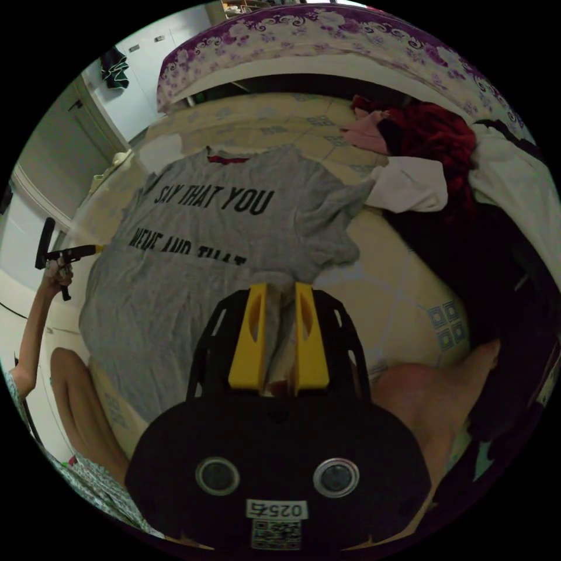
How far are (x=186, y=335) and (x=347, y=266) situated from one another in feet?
0.843

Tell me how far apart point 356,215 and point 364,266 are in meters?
0.095

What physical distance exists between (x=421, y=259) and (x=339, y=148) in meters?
0.335

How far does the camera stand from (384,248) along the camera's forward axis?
224mm

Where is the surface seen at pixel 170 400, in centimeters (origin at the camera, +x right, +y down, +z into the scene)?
(-17.2, 17.5, 18.1)

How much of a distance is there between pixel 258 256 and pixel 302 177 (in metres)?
0.197

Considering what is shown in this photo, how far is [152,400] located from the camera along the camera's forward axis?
0.590 feet

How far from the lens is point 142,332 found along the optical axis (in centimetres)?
21.7

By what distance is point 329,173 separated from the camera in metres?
0.285

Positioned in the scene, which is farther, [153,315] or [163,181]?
[163,181]

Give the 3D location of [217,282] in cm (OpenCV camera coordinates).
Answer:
(-9.4, -0.6, 23.0)

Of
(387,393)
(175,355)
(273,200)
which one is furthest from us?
(273,200)

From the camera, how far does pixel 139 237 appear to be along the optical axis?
0.970 feet

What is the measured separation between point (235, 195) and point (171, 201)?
0.184m

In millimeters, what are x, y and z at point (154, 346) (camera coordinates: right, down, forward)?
(-207, 98, 208)

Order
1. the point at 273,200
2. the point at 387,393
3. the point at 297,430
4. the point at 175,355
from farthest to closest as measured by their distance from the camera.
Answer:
1. the point at 273,200
2. the point at 175,355
3. the point at 387,393
4. the point at 297,430

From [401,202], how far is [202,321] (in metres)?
0.370

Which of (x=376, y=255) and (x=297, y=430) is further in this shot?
(x=376, y=255)

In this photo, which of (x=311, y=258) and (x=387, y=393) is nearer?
(x=387, y=393)

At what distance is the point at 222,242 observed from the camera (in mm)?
253

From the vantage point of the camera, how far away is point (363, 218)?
0.244 metres

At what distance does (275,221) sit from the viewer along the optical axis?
0.833 feet

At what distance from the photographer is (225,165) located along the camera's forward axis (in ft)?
1.104
